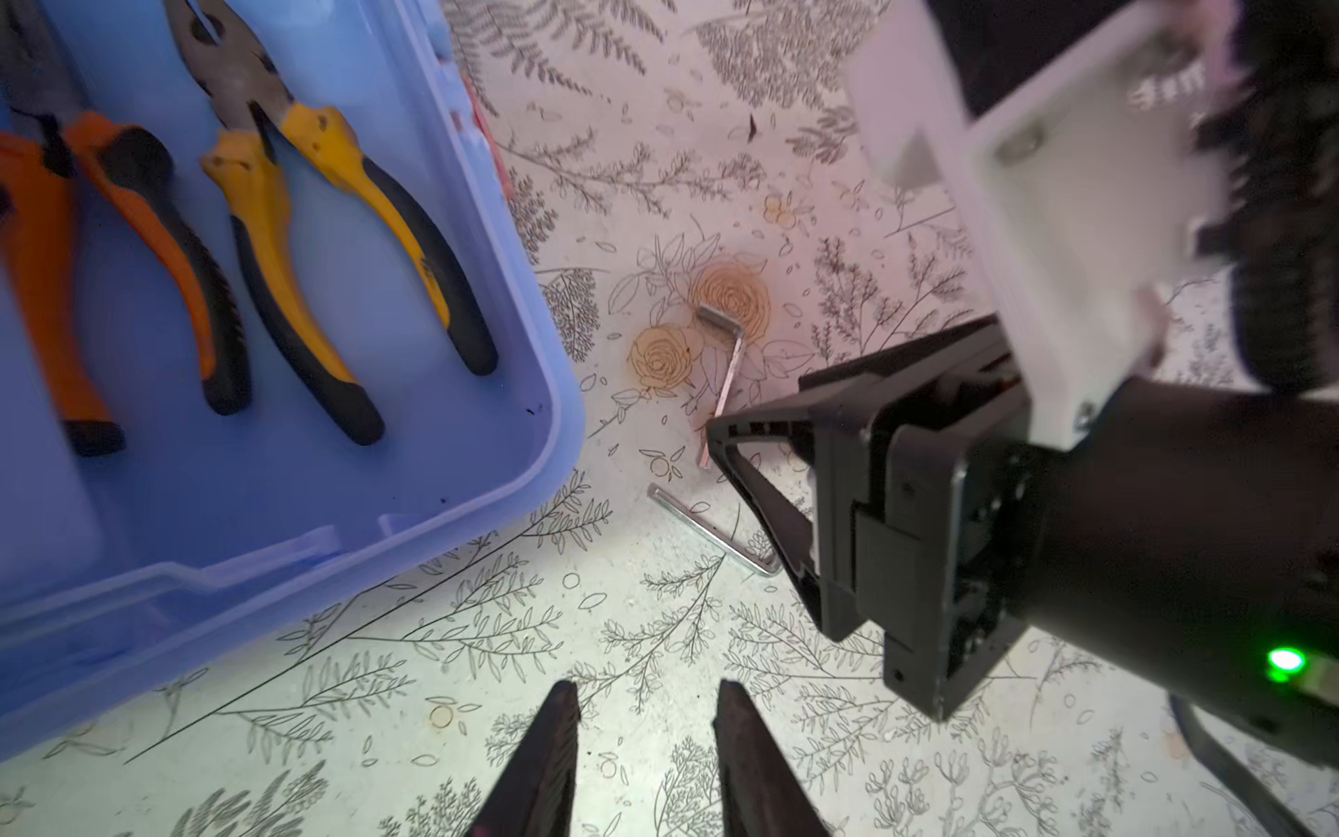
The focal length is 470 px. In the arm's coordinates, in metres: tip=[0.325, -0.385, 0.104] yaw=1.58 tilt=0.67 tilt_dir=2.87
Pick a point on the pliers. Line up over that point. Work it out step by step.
Pliers: pixel (225, 56)
Spot straight below the gripper: (593, 620)
Offset right in the picture ≈ -0.133 m
Offset up in the picture ≈ 0.185 m
Picture right, in the arm's axes = (cos(yaw), sin(yaw)) = (cos(1.58), sin(1.58)) = (-0.009, 1.000)
Picture up, in the arm's axes = (-sin(yaw), cos(yaw)) = (-1.000, -0.009)
Move = offset right × picture right + offset up × picture up = -0.133 × (-0.009, 1.000) + 0.185 × (-1.000, -0.009) = (-0.184, -0.135) m
New position = tip + move = (0.325, -0.385) + (-0.184, -0.135) = (0.141, -0.520) m
Distance to move = √((-0.184)² + (-0.135)²) = 0.228 m
Lined up to begin with (within 0.02 m)? 0.228 ≥ 0.02, so no
